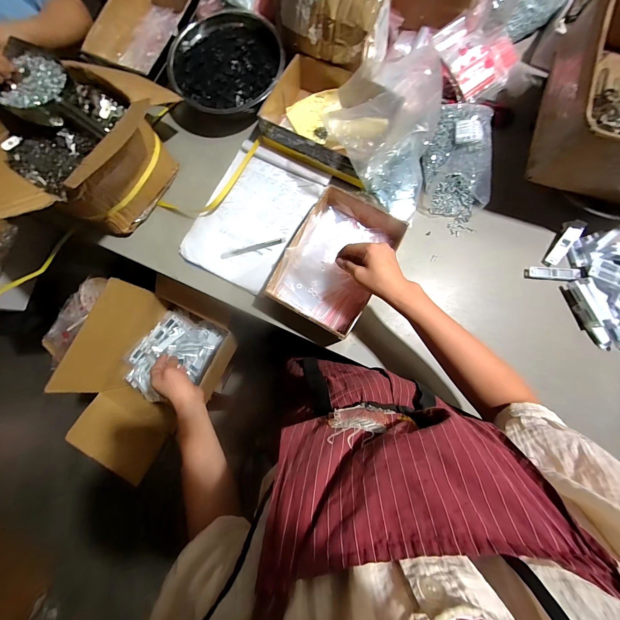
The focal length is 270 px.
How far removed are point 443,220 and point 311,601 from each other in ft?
2.020

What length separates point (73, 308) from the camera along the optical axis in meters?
0.840

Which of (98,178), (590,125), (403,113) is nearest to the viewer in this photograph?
(590,125)

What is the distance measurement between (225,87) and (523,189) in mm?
681

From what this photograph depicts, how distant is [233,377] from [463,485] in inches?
44.16

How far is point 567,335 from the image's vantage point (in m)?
0.547

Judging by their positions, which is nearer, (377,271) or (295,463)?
(295,463)

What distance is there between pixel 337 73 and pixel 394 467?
0.728 metres

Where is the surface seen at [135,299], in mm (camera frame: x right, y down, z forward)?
(-459, -27, 706)

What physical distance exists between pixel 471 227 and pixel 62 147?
0.847 m

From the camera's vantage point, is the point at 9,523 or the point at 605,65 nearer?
the point at 605,65

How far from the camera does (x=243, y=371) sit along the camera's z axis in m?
1.222

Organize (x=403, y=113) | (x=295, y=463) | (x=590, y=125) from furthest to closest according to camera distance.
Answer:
(x=403, y=113), (x=590, y=125), (x=295, y=463)

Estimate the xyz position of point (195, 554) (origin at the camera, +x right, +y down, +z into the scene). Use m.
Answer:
(-0.117, 0.250, 0.275)

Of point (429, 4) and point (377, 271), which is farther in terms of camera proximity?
point (429, 4)

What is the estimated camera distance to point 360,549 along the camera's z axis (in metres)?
0.188

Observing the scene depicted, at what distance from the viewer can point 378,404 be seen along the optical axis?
39.0cm

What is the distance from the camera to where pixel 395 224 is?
508 mm

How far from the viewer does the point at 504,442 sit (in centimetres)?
26.7

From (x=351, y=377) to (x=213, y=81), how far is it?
655 millimetres

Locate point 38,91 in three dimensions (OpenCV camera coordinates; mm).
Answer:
(-490, -395, 485)

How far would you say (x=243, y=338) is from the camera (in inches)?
47.94

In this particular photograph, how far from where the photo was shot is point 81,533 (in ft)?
4.147
